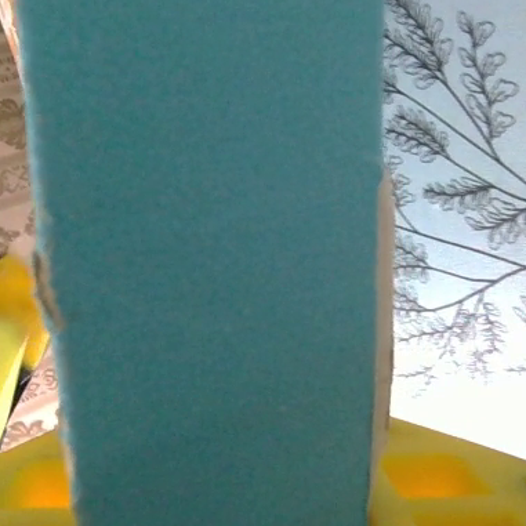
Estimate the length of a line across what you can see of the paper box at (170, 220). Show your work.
Physical size ~ 3.3 cm
Edges: (37, 224), (392, 215)
Apparent size = sqrt((392 - 37)**2 + (224 - 215)**2) = 355 px
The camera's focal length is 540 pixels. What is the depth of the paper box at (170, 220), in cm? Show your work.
Distance = focal length * physical size / apparent size = 540 * 3.3 / 355 = 5.0 cm
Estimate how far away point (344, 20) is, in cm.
4.8
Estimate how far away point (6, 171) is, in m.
0.72
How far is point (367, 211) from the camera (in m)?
0.05
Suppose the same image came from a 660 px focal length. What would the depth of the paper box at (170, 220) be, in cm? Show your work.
Distance = focal length * physical size / apparent size = 660 * 3.3 / 355 = 6.1 cm
